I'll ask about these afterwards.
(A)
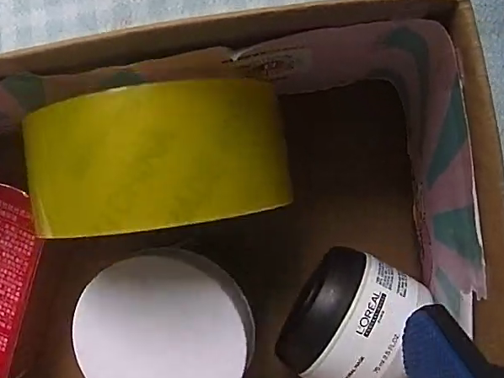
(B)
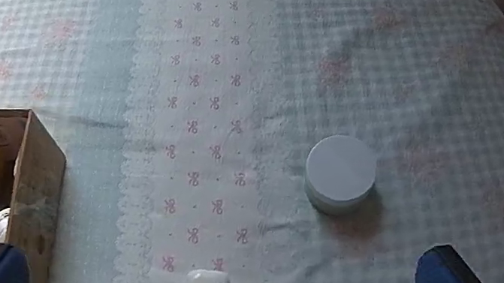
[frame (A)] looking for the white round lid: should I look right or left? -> left
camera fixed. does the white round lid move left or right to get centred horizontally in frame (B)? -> left
